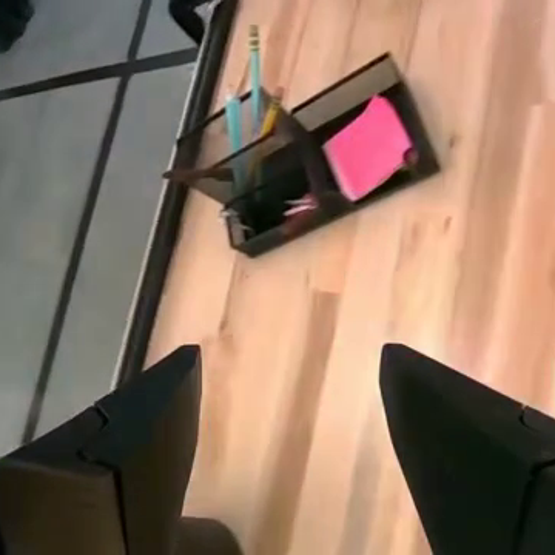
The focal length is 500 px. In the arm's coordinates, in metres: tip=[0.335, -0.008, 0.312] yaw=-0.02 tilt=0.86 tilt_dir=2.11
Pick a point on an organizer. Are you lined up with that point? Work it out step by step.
Organizer: at (281, 162)
Spot straight below the gripper: (494, 435)
Error right in the image ~ -0.146 m
Error up in the image ~ 0.260 m
Image right, in the arm's axes = (cos(yaw), sin(yaw)) = (cos(-0.02), sin(-0.02)) = (1.000, -0.020)
Image up, in the arm's axes = (-sin(yaw), cos(yaw)) = (0.020, 1.000)
Move = error right * image right + error up * image up = -0.146 * (1.000, -0.020) + 0.260 * (0.020, 1.000) = (-0.141, 0.263) m
Goal = tip + move = (0.335, -0.008) + (-0.141, 0.263) = (0.194, 0.255) m
Distance to move = sqrt((-0.141)**2 + 0.263**2) = 0.298 m
Lined up (within 0.02 m)? 0.298 >= 0.02, so no
